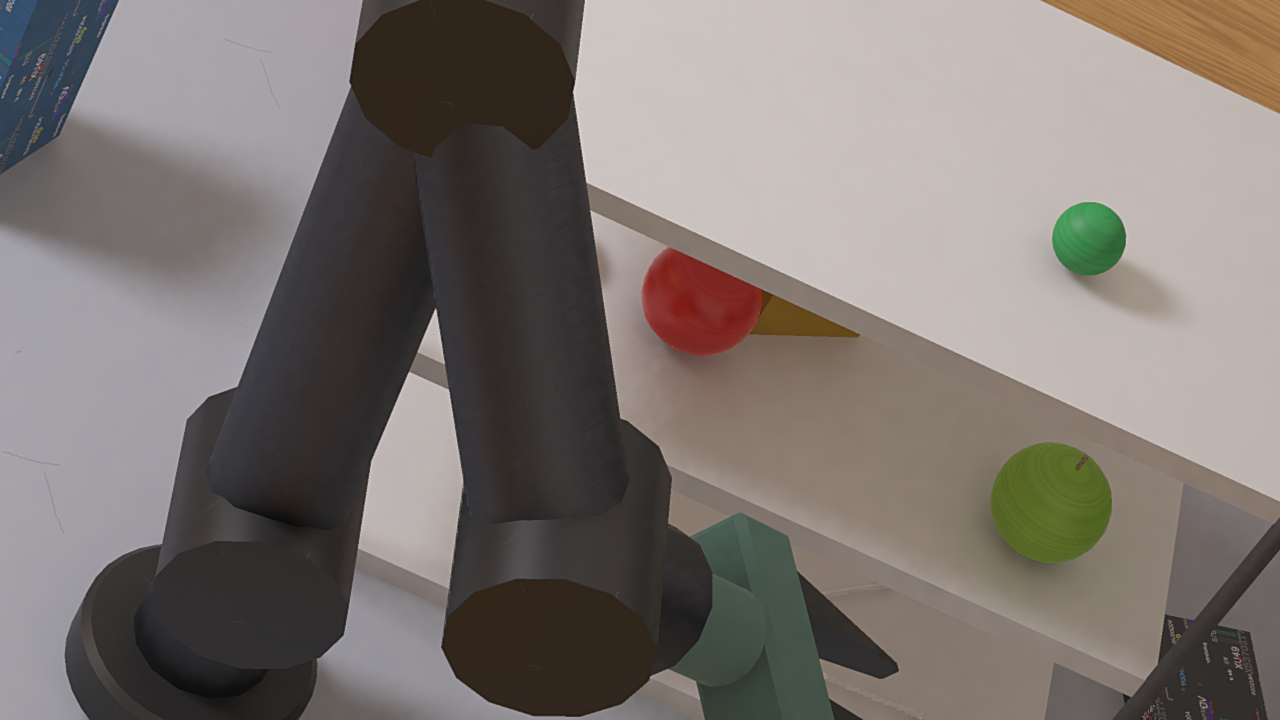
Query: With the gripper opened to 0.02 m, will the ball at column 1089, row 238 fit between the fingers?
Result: Nope
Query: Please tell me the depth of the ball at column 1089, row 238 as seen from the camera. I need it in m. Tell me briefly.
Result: It's about 2.02 m away.
